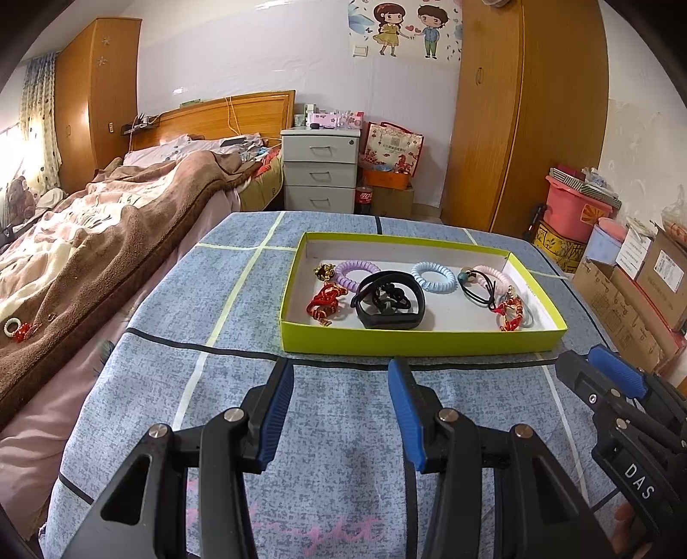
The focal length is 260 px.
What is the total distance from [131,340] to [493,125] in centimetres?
136.6

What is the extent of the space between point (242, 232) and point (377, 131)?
138.4cm

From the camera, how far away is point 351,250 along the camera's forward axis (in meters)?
0.310

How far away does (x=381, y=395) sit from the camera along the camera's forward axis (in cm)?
18.0

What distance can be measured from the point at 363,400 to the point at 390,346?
46 mm

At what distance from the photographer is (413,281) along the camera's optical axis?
236mm

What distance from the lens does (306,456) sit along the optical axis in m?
0.141

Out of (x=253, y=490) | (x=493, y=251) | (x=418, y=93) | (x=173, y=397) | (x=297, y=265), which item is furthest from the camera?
(x=418, y=93)

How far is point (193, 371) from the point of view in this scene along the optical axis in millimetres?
179

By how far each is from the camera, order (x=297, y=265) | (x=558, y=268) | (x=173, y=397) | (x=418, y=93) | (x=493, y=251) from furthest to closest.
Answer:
(x=418, y=93)
(x=558, y=268)
(x=493, y=251)
(x=297, y=265)
(x=173, y=397)

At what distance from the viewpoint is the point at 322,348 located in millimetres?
199

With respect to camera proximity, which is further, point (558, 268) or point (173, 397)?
point (558, 268)

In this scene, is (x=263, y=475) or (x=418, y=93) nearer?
(x=263, y=475)

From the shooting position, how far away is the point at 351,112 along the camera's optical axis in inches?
52.65

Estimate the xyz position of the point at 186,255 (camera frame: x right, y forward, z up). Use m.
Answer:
(-0.203, 0.307, 0.054)

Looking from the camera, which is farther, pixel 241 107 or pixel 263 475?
pixel 241 107

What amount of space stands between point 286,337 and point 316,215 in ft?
0.899

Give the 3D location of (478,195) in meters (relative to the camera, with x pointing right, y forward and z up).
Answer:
(0.673, 1.086, 0.488)

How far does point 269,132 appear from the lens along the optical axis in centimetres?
141.3

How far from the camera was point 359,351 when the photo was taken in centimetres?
20.0

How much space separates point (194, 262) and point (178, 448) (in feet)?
0.927

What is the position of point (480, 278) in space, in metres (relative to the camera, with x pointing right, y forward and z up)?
(0.172, 0.289, 0.021)

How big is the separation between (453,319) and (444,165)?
1721 millimetres
